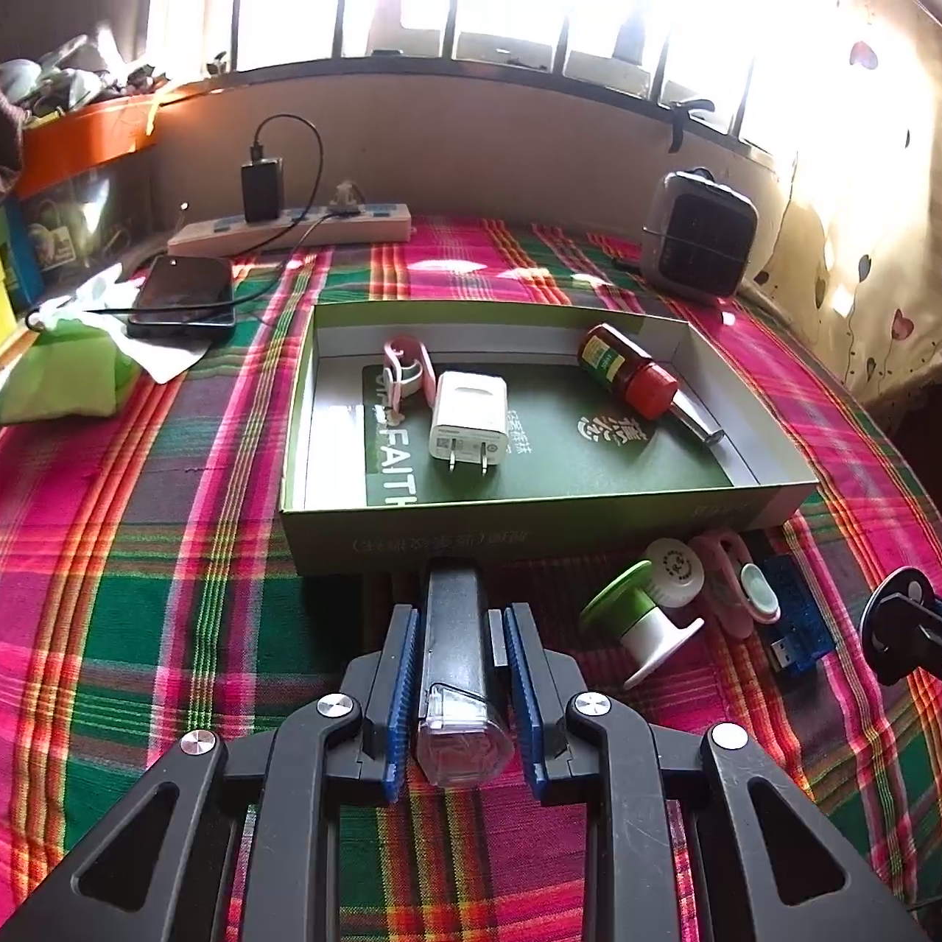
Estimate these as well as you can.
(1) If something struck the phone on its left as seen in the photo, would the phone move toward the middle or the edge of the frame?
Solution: the middle
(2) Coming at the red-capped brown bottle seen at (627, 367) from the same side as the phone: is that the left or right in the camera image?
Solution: left
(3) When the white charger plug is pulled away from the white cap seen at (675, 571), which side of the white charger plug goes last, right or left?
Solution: right
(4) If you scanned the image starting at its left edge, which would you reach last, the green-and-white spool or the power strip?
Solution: the green-and-white spool
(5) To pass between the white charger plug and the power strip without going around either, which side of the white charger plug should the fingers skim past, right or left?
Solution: left
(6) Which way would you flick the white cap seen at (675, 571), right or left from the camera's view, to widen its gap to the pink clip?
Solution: right
